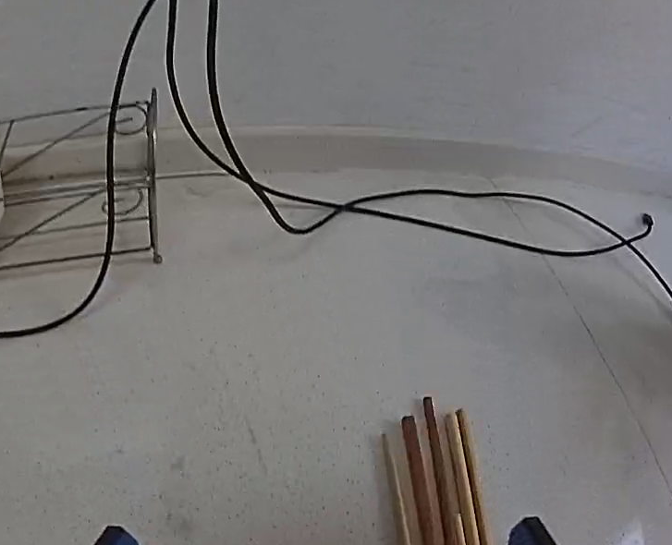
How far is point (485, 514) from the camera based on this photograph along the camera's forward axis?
272 mm

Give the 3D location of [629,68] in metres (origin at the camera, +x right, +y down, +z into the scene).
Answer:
(0.274, -0.207, 0.467)

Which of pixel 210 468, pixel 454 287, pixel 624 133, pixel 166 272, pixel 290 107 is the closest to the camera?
pixel 210 468

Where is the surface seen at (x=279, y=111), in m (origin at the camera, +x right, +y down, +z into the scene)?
(-0.043, -0.127, 0.432)

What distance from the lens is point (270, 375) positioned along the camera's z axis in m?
0.314

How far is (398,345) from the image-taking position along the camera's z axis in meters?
0.348

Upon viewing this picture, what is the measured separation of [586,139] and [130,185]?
0.424 metres

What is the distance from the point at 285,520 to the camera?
25.4 centimetres

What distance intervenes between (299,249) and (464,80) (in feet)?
0.669

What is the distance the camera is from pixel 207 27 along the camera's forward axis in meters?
0.361

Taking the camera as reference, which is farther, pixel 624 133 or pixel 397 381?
pixel 624 133

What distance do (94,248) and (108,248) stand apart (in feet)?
0.098

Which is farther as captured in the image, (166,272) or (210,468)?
(166,272)

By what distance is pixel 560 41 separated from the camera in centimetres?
43.4

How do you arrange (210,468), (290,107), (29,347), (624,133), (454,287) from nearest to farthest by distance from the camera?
(210,468), (29,347), (454,287), (290,107), (624,133)

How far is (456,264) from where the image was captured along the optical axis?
1.360 ft

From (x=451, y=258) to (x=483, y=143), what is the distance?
0.452 feet

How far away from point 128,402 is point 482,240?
11.48 inches

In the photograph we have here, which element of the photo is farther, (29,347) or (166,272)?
(166,272)

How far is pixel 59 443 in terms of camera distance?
0.260 m

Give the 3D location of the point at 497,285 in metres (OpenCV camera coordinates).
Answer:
(0.118, 0.007, 0.406)

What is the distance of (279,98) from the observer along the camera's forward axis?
1.390ft

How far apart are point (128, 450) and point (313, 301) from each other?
0.150 metres
